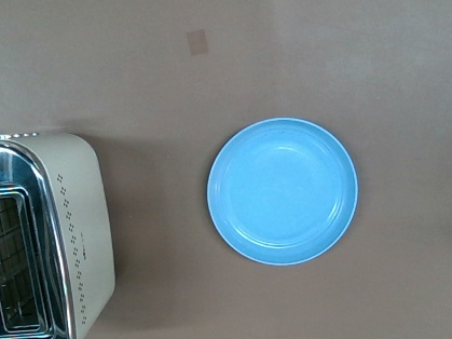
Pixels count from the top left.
Because of the toaster, which side of the frame is the safe lane, left or right?
A: right
B: left
Answer: A: right
Which border of the frame, right or left, lies nearest the toaster?
A: right
B: left
Answer: B: left
